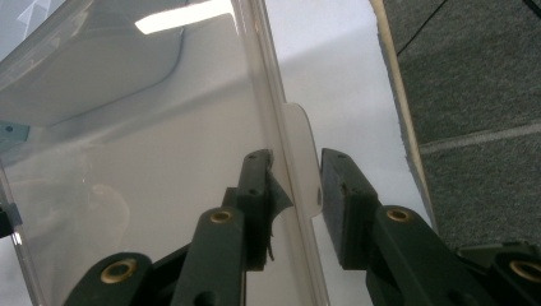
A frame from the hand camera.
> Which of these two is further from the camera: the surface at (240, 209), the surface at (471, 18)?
the surface at (471, 18)
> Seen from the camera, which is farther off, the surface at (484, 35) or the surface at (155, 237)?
the surface at (484, 35)
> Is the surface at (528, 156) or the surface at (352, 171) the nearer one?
the surface at (352, 171)
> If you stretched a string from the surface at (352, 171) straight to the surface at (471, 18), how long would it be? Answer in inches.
41.9 inches
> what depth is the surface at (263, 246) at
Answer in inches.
3.1 inches
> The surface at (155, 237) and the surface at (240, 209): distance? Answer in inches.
7.0 inches
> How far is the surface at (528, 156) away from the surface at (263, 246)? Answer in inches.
37.4 inches
